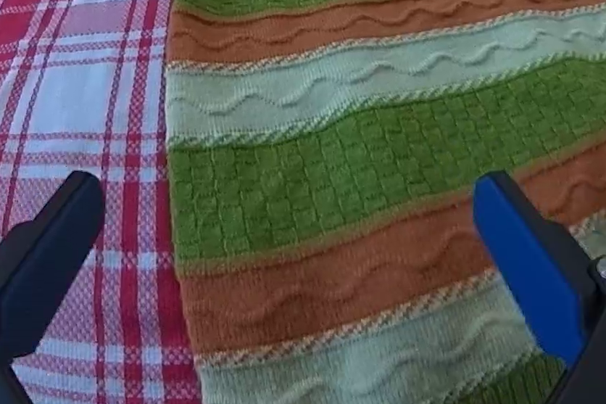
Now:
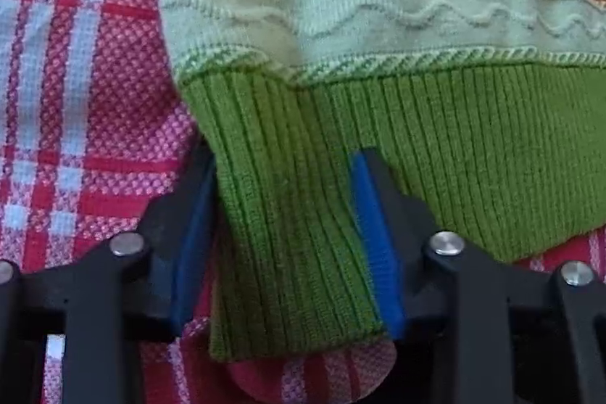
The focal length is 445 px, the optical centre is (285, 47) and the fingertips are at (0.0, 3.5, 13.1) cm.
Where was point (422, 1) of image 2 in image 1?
[463, 330]
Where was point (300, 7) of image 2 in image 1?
[341, 367]
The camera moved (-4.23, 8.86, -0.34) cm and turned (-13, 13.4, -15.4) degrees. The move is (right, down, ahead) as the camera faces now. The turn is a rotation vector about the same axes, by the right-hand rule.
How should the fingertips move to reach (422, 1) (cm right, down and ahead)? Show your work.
In image 1: (463, 330)
Lens distortion: too large to triangulate
Depth by eye ≈ 14.8 cm
Right of the camera ≈ 4.7 cm
Down from the camera ≈ -1.6 cm
From the fingertips = (right, down, depth) - fingertips = (4.7, -1.6, 14.8) - (0.0, 3.5, 13.1) = (4.7, -5.1, 1.7) cm
If I closed now, would that point be between the fingertips? no
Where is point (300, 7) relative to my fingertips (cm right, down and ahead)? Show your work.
In image 1: (341, 367)
Lens distortion: too large to triangulate
Depth by eye ≈ 13.7 cm
Right of the camera = (x - centre x) × depth / focal length = (300 - 285) × 13.7 / 445 = 0.5 cm
Down from the camera = (y - centre y) × depth / focal length = (7 - 47) × 13.7 / 445 = -1.2 cm
From the fingertips = (right, down, depth) - fingertips = (0.5, -1.2, 13.7) - (0.0, 3.5, 13.1) = (0.5, -4.7, 0.6) cm
If I closed now, would that point be between the fingertips? no
